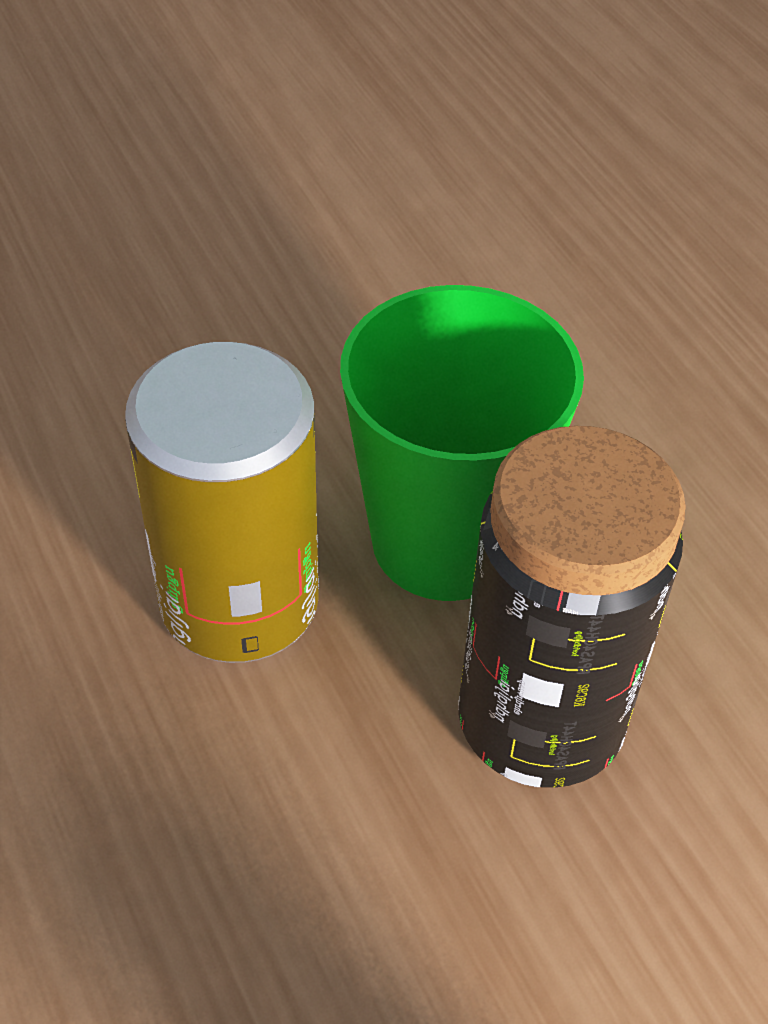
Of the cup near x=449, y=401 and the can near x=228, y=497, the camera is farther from the cup.
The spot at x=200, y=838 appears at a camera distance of 20.4 inches.
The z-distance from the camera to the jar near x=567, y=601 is 17.3 inches.
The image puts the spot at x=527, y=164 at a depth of 30.4 inches.
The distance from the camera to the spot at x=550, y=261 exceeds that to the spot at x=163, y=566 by 7.6 inches.
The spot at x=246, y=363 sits 19.7 inches from the camera.
